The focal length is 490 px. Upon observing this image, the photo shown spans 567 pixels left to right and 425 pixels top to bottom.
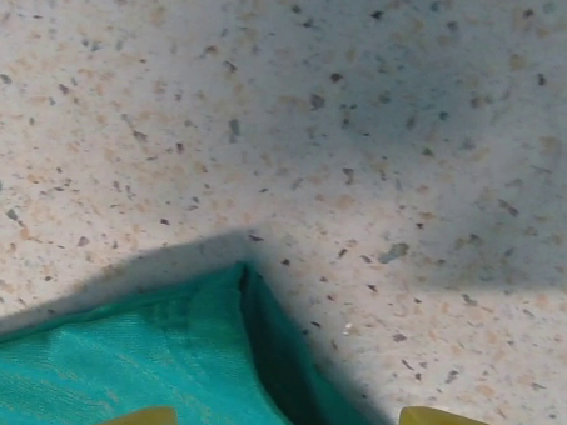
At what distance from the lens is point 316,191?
0.11 metres

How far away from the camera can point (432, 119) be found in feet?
0.34

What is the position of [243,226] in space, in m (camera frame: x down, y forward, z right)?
(0.004, 0.120, -0.010)

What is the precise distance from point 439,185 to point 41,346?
11.5 centimetres

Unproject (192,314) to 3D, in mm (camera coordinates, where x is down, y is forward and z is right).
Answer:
(25, 118, -22)

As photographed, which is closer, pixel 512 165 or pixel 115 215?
pixel 512 165

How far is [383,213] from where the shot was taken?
112mm

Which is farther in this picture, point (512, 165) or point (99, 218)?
point (99, 218)

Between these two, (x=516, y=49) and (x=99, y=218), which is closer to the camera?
(x=516, y=49)

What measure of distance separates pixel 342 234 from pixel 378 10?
0.05 meters

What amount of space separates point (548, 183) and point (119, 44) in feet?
0.33

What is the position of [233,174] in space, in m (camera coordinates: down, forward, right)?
(-0.009, 0.118, -0.012)

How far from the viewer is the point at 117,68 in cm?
11.9

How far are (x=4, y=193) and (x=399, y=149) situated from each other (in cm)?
10.6

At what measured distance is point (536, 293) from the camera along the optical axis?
0.11m

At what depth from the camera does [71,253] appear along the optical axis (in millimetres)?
134

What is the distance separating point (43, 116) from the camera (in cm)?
12.7

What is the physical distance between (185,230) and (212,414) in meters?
0.05

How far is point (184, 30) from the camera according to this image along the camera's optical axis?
11.4 centimetres

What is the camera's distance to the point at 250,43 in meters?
0.11

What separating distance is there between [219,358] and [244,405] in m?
0.02
